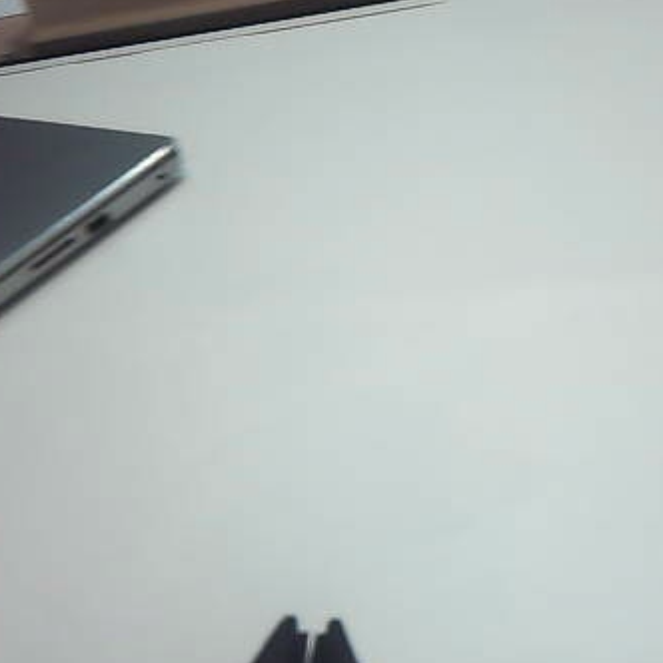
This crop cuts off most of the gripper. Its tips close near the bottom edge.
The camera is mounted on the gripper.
- What distance is the laptop from the robot's fingertips? I need it in inches. No need to be exact. Just the number.
= 17
